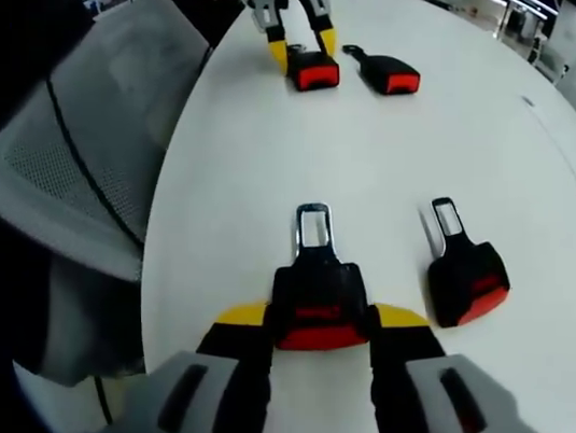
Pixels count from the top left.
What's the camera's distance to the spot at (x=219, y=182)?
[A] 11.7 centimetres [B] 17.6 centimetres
B
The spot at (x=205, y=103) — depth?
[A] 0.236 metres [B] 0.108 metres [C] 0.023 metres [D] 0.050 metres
A
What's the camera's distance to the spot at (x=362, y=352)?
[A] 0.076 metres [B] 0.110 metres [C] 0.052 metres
B
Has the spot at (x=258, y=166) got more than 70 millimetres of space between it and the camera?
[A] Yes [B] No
A
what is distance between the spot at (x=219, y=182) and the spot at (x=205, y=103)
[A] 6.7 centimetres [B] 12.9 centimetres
B
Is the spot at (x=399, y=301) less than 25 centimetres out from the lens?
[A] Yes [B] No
A
